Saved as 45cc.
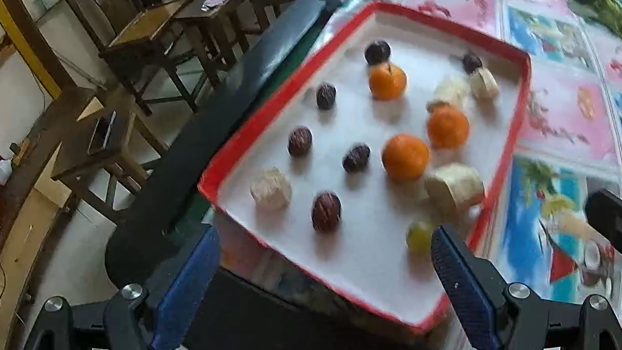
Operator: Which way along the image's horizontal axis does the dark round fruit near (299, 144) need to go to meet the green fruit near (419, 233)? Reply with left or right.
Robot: right
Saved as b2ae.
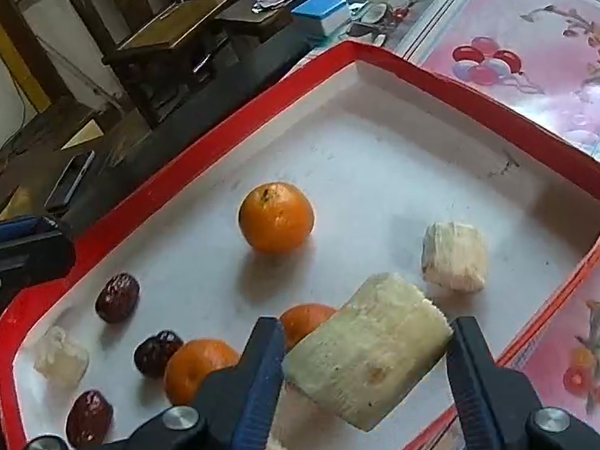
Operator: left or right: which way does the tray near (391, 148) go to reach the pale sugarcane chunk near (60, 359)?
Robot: left
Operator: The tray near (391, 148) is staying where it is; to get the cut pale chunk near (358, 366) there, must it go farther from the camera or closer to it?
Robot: farther
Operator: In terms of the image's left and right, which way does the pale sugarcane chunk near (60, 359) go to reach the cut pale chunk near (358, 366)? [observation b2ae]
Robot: right
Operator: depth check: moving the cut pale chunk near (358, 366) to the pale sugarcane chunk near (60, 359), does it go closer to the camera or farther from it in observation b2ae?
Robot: farther
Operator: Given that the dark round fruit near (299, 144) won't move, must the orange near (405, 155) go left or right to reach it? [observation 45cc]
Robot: left
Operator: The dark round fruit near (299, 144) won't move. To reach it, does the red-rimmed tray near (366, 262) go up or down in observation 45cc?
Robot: up
